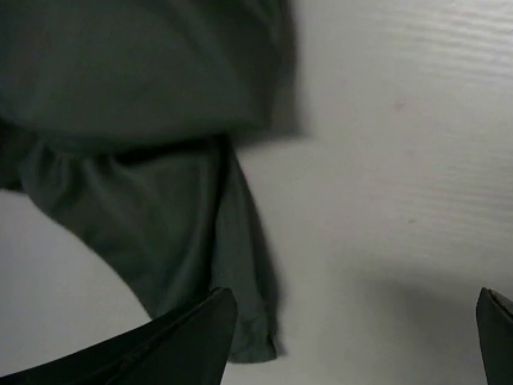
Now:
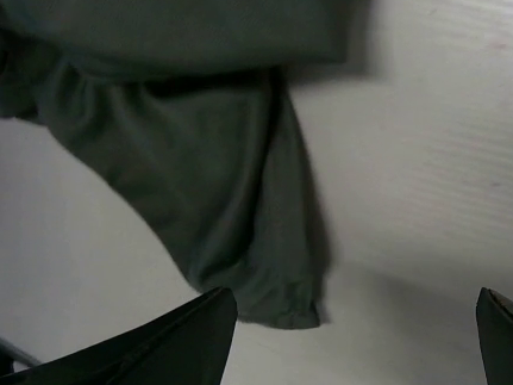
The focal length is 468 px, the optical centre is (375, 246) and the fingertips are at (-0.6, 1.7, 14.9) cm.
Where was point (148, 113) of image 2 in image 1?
[117, 179]
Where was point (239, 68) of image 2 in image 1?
[186, 138]
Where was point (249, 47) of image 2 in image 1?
[189, 122]
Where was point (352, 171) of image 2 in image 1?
[293, 218]
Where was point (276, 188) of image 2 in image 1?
[228, 238]
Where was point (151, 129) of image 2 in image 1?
[120, 193]
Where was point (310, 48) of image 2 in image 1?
[241, 117]
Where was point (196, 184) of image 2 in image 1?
[161, 238]
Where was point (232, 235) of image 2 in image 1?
[192, 280]
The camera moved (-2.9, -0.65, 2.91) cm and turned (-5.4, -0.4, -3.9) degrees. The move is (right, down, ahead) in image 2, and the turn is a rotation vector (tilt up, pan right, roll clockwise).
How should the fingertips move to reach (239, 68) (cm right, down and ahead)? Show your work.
In image 1: (186, 138)
Lens distortion: small
Without the rotation = (186, 138) rotated by (5.4, 0.4, 3.9) degrees = (194, 78)
Shift in x = 194 - 239 = -45 px
Pixels from centre = 194 - 375 = -181 px
Depth = (focal length * move right - pixels from centre * move ahead) / shift = (468 * (-2.9) - (-181) * 2.91) / (-45) = (-1357.2 - (-526.71)) / (-45) = -830.49 / (-45) = 18.5 cm
Right of the camera = (x - centre x) * depth / focal length = (239 - 375) * 18.5 / 468 = -5.4 cm
Down from the camera = (y - centre y) * depth / focal length = (68 - 246) * 18.5 / 468 = -7.0 cm
From the fingertips = (right, down, depth) - fingertips = (-5.4, -7.0, 18.5) - (-0.6, 1.7, 14.9) = (-4.8, -8.7, 3.6) cm
Between the fingers? no
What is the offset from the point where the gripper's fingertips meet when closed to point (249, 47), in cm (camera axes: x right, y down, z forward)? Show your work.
In image 1: (189, 122)
Lens distortion: small
Without the rotation = (189, 122) rotated by (5.4, 0.4, 3.9) degrees = (198, 61)
Shift in x = 198 - 249 = -51 px
Pixels from centre = 198 - 375 = -177 px
Depth = (focal length * move right - pixels from centre * move ahead) / shift = (468 * (-2.9) - (-177) * 2.91) / (-51) = (-1357.2 - (-515.07)) / (-51) = -842.13 / (-51) = 16.5 cm
Right of the camera = (x - centre x) * depth / focal length = (249 - 375) * 16.5 / 468 = -4.4 cm
Down from the camera = (y - centre y) * depth / focal length = (47 - 246) * 16.5 / 468 = -7.0 cm
From the fingertips = (right, down, depth) - fingertips = (-4.4, -7.0, 16.5) - (-0.6, 1.7, 14.9) = (-3.8, -8.7, 1.6) cm
Between the fingers? no
